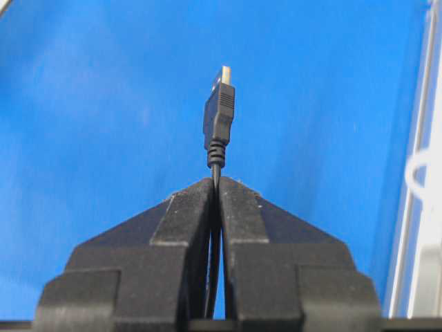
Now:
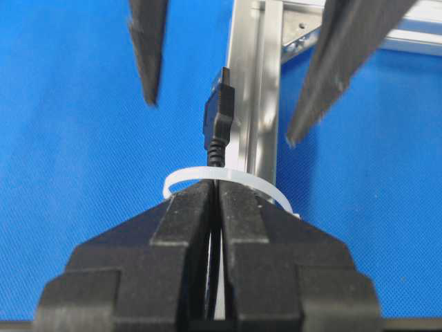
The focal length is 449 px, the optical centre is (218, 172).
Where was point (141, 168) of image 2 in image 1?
[336, 142]
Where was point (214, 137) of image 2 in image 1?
moved
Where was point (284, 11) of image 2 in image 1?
out of view
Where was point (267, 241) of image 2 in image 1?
on the gripper
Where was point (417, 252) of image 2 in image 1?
out of view
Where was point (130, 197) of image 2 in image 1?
[325, 168]
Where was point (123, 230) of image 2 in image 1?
on the gripper
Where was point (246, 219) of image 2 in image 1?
on the gripper
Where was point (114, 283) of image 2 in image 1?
on the gripper
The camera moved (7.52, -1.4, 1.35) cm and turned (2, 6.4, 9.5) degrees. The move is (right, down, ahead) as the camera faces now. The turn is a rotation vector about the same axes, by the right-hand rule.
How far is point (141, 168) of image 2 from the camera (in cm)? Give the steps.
Same point in image 1: (336, 142)
Lens distortion: small
Corrected for the turn = (336, 142) rotated by (-2, -6.4, -9.5) degrees = (279, 144)
Shift in x = 279 − 141 = 138 px
Pixels from centre = 279 − 218 = 61 px
Depth = (focal length × move right − pixels from centre × move ahead) ÷ shift = (449 × 7.52 − 61 × 1.35) ÷ 138 = (3376.48 − 82.35) ÷ 138 = 3294.13 ÷ 138 = 23.9 cm
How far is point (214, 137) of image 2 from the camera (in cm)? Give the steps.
Same point in image 1: it moved, so can't triangulate
Depth by eye ≈ 16.1 cm
